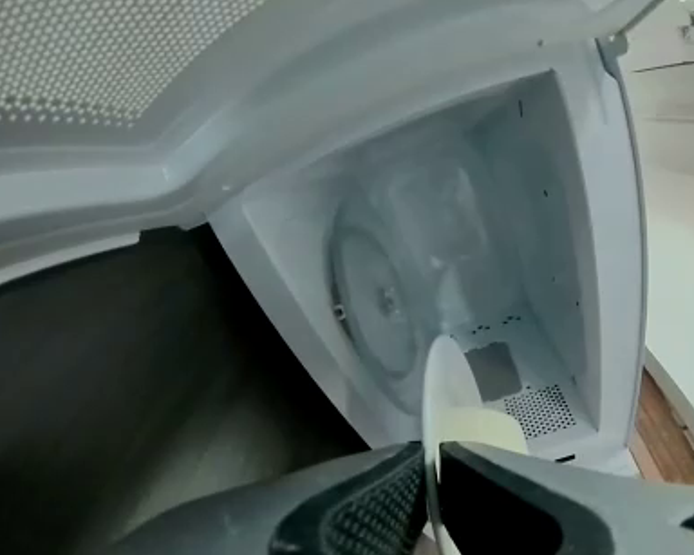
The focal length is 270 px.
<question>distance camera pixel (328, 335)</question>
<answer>0.200 metres</answer>
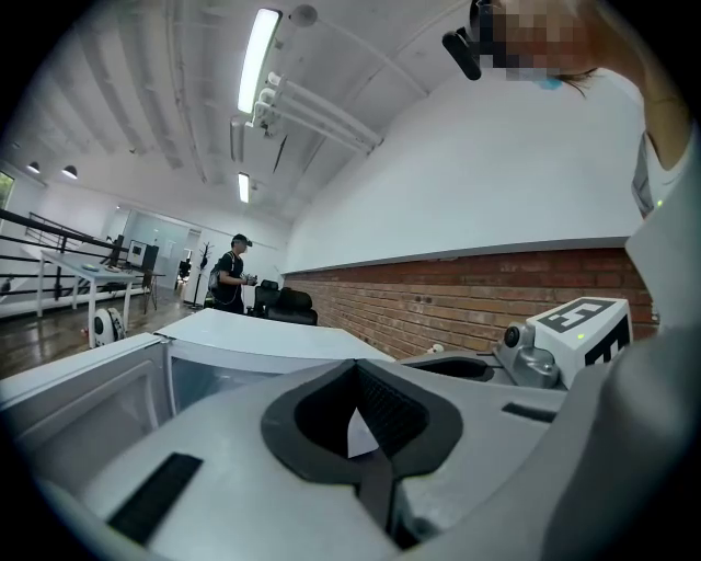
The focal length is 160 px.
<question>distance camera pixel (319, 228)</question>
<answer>2.488 metres</answer>
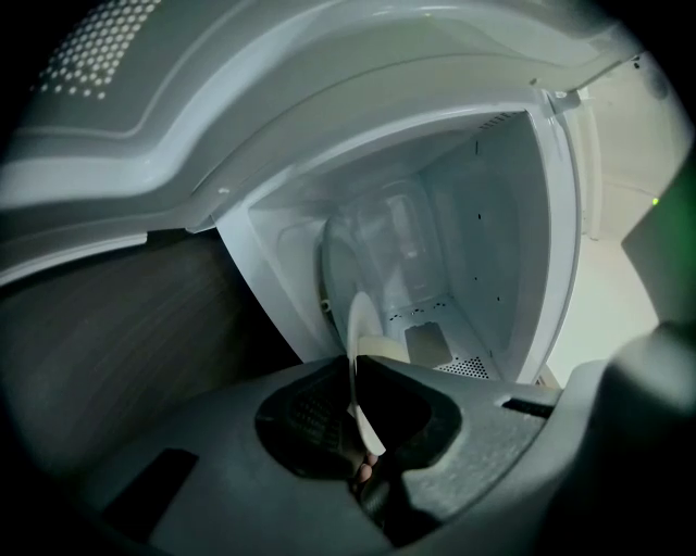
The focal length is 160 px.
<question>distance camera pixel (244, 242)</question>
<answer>0.097 metres</answer>
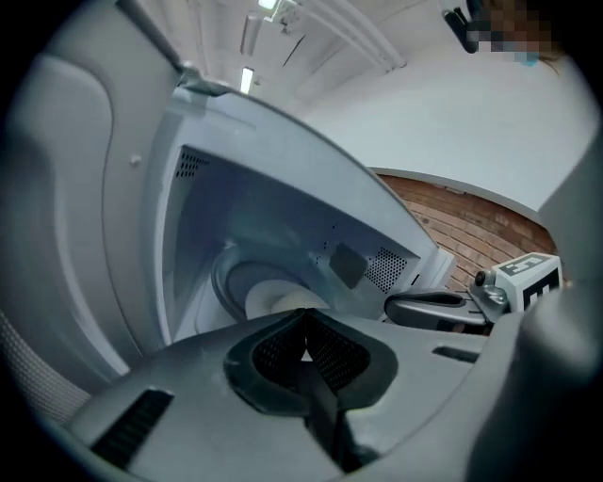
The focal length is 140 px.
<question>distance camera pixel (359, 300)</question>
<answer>0.249 metres</answer>
